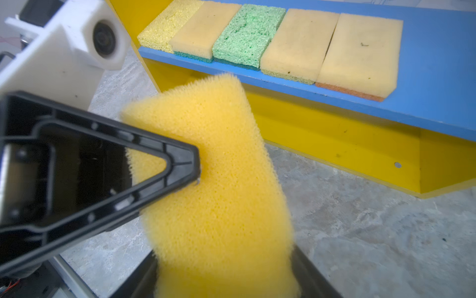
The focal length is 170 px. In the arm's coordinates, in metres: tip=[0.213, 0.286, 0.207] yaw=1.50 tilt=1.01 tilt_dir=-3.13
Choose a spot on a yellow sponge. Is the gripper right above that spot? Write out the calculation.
Yellow sponge: at (219, 229)
Spot straight below the gripper: (223, 244)
Error right in the image ~ 0.002 m
Error up in the image ~ 0.005 m
Image right, in the arm's axes = (cos(yaw), sin(yaw)) = (cos(1.50), sin(1.50)) = (0.071, 0.997)
Image up, in the arm's axes = (-sin(yaw), cos(yaw)) = (-0.997, 0.071)
Move = error right * image right + error up * image up = 0.002 * (0.071, 0.997) + 0.005 * (-0.997, 0.071) = (-0.005, 0.002) m
Target = tip + move = (0.213, 0.286) + (-0.005, 0.002) = (0.208, 0.288) m
Length of the move = sqrt((-0.005)**2 + 0.002**2) = 0.005 m
Lined up (within 0.02 m)? 0.005 < 0.02, so yes
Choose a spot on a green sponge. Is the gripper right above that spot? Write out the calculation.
Green sponge: at (242, 42)
Spot straight below the gripper: (223, 244)
Error right in the image ~ 0.023 m
Error up in the image ~ 0.228 m
Image right, in the arm's axes = (cos(yaw), sin(yaw)) = (cos(1.50), sin(1.50)) = (0.071, 0.997)
Image up, in the arm's axes = (-sin(yaw), cos(yaw)) = (-0.997, 0.071)
Move = error right * image right + error up * image up = 0.023 * (0.071, 0.997) + 0.228 * (-0.997, 0.071) = (-0.226, 0.039) m
Target = tip + move = (0.213, 0.286) + (-0.226, 0.039) = (-0.013, 0.325) m
Length of the move = sqrt((-0.226)**2 + 0.039**2) = 0.229 m
Lined up (within 0.02 m)? 0.229 >= 0.02, so no
